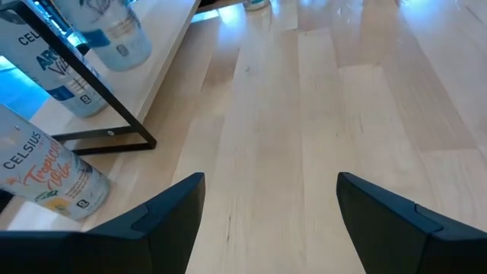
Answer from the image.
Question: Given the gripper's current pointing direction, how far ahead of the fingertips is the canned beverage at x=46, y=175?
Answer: 3.8 inches

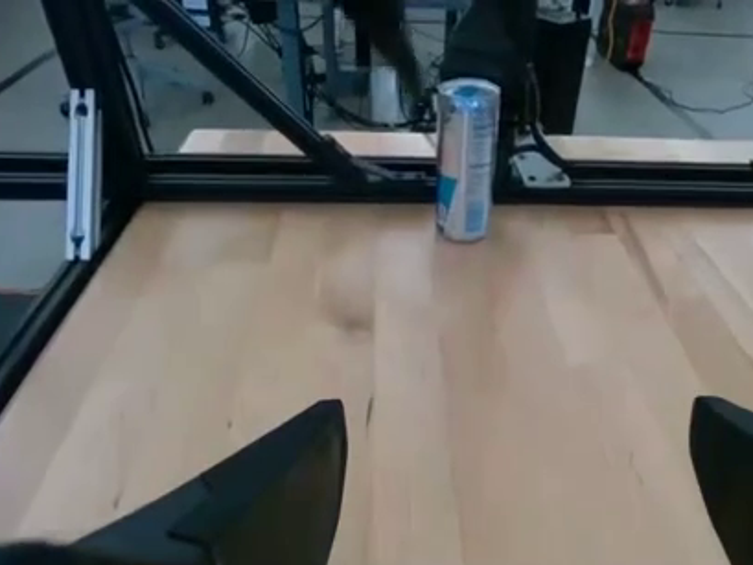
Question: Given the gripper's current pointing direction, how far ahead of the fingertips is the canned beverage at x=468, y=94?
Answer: 17.0 inches

